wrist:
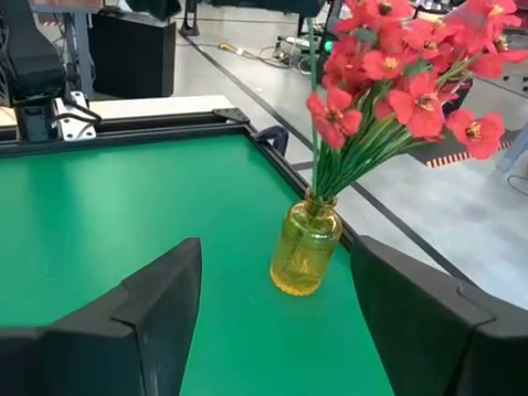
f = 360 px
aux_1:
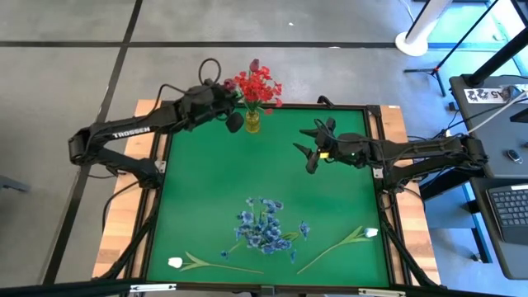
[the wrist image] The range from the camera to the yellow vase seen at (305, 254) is 392 millimeters.
